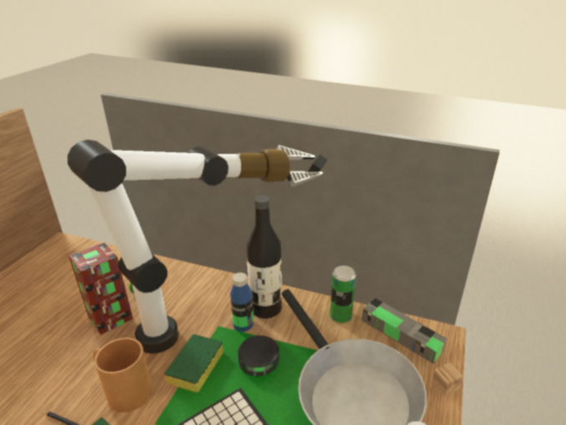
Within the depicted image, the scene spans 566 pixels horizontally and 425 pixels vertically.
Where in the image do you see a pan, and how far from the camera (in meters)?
[357, 381], 0.902 meters

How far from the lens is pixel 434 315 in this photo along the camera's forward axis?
1.41 meters

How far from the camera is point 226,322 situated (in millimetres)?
1057

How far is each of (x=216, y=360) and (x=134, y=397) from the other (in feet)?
0.55

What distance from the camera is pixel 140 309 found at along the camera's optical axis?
947 millimetres

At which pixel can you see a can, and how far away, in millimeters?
(258, 355), 927 millimeters

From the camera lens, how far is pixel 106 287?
994 millimetres

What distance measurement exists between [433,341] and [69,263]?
3.116ft

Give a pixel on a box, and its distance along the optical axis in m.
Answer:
(101, 287), 0.985 m

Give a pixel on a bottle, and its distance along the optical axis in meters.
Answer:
(264,263), 0.978 meters

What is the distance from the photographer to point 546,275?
2253 millimetres

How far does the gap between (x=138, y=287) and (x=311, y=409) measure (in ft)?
1.30

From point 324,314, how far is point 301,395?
0.26 m

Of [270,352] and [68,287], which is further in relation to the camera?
[68,287]

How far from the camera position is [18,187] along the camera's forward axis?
123.4 cm

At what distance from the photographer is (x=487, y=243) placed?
250.1 centimetres

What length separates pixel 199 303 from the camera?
111.4 cm

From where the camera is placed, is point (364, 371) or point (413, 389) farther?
point (364, 371)

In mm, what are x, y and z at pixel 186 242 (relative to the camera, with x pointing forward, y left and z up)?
(1656, 343, -107)

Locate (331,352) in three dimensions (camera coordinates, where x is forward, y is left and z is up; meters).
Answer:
(0.932, -0.101, -0.291)

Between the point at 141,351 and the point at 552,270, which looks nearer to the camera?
the point at 141,351
